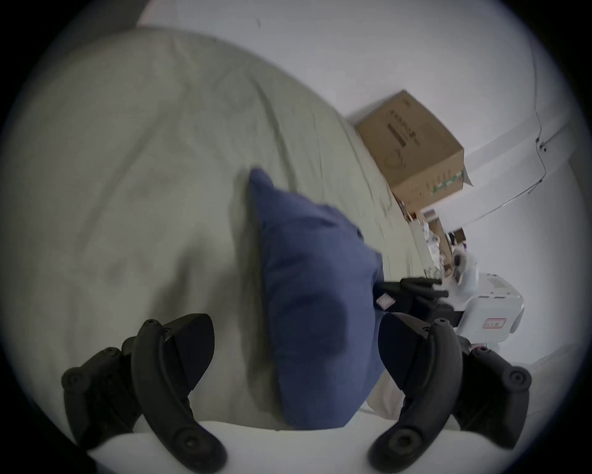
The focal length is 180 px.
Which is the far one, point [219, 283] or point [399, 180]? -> Point [399, 180].
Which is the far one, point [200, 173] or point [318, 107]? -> Point [318, 107].
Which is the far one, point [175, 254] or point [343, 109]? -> Point [343, 109].
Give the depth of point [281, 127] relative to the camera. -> 284 millimetres.
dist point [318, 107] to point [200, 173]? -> 712 millimetres.
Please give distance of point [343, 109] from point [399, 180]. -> 599 millimetres.
